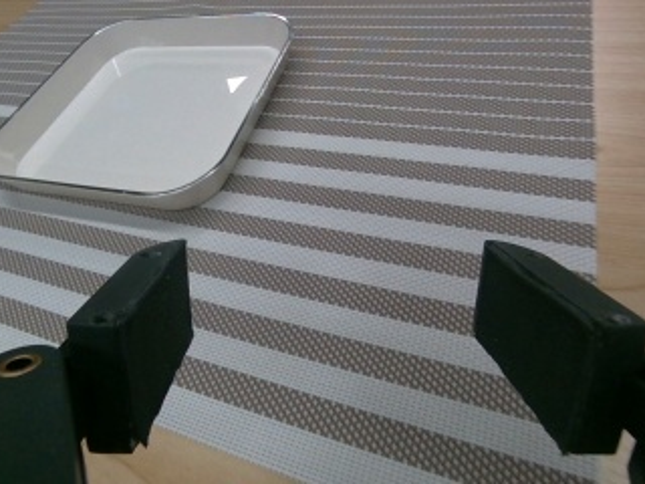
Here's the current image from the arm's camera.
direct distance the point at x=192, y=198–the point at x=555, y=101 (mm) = 176
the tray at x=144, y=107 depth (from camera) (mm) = 257
